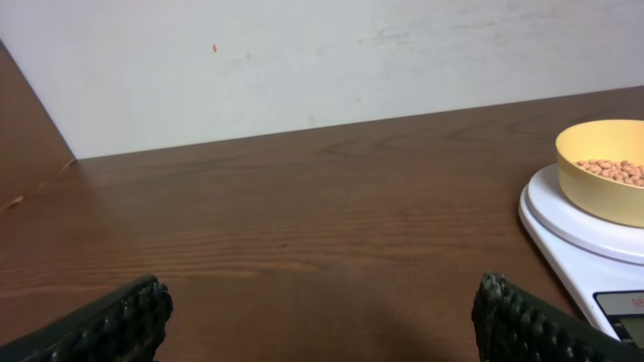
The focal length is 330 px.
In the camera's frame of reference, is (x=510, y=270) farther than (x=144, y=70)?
No

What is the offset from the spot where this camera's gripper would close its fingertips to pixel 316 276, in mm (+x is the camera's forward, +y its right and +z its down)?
(214, -6, 55)

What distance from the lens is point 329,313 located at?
272mm

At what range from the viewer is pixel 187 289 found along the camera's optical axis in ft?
1.036

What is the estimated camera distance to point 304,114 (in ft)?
1.960

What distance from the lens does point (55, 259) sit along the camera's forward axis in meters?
0.381

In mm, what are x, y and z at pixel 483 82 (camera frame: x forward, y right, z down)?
(566, 278, -172)

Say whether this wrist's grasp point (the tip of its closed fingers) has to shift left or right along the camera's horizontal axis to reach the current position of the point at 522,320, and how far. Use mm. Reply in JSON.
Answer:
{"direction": "right", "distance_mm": 47}

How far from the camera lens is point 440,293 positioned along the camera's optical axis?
0.275m

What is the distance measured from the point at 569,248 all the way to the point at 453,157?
0.210m

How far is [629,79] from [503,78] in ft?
0.736

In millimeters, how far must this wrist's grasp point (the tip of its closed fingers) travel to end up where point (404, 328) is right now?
187

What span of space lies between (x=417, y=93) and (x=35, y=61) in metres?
0.654

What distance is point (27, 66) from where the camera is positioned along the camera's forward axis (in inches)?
21.70

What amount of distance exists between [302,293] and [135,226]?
0.259 meters

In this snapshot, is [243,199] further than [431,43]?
No

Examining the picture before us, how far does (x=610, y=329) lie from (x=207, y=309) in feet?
0.999

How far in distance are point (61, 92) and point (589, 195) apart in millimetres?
769

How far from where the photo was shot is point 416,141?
0.510 metres

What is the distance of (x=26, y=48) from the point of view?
0.536 meters

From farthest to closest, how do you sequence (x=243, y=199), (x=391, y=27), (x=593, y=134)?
1. (x=391, y=27)
2. (x=243, y=199)
3. (x=593, y=134)

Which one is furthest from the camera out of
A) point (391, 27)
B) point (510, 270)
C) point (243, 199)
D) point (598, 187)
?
point (391, 27)

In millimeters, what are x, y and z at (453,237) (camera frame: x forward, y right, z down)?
(326, 129, 56)

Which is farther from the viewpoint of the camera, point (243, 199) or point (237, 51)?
point (237, 51)

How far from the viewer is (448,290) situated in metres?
0.276

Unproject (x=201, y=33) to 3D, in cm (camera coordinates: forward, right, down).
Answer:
(52.5, -19.8, -23.9)

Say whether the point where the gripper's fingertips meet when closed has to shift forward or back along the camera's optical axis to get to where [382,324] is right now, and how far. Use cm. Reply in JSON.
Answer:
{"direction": "forward", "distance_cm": 16.3}
